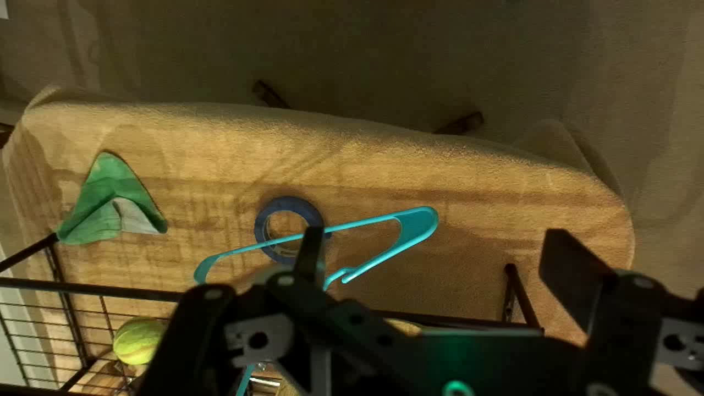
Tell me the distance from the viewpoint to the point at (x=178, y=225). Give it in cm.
67.9
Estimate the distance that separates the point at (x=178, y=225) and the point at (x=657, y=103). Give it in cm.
131.9
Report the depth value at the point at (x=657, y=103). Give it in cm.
117.6
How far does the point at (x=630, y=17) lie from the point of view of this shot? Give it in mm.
1113
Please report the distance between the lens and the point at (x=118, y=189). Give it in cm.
66.0
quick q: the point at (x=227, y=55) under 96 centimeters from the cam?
no
